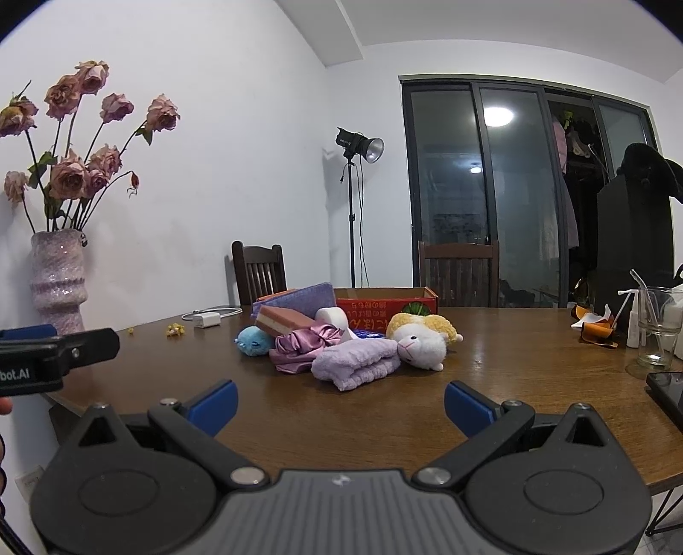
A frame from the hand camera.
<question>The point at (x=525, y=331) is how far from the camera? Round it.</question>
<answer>The depth of the point at (x=525, y=331) is 54 centimeters.</answer>
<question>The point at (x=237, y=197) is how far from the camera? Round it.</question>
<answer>The depth of the point at (x=237, y=197) is 119 centimeters.</answer>
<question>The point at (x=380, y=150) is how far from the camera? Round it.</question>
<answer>The depth of the point at (x=380, y=150) is 189 centimeters.</answer>
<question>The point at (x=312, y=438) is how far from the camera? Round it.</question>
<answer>The depth of the point at (x=312, y=438) is 23 centimeters.</answer>
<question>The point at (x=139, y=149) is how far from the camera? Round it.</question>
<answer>The depth of the point at (x=139, y=149) is 68 centimeters.</answer>
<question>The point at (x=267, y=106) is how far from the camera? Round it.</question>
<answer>The depth of the point at (x=267, y=106) is 135 centimeters.</answer>
